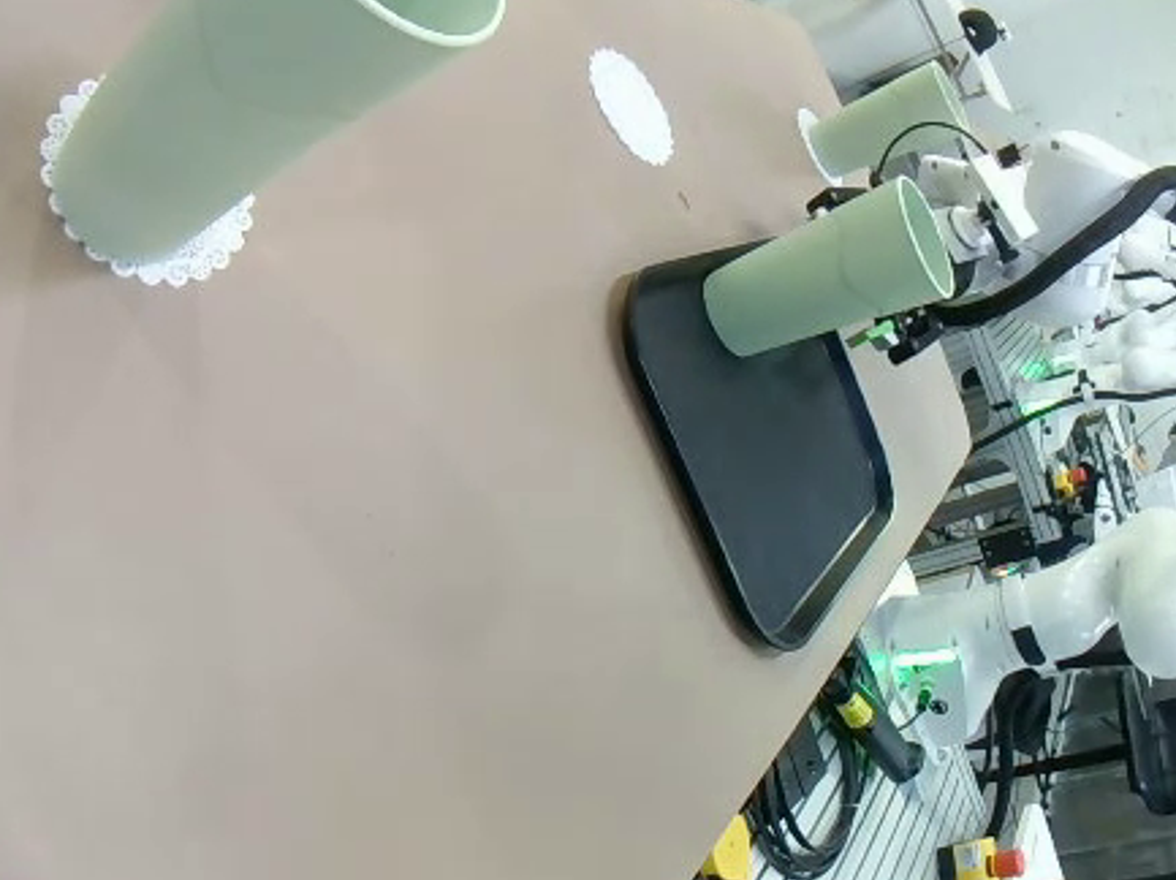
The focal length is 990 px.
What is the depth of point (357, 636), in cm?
36.3
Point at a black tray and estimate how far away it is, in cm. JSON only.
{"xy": [772, 444], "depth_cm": 70.6}
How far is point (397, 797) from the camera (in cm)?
36.0
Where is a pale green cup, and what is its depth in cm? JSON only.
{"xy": [870, 259], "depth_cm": 58.2}
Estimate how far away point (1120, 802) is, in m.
4.025
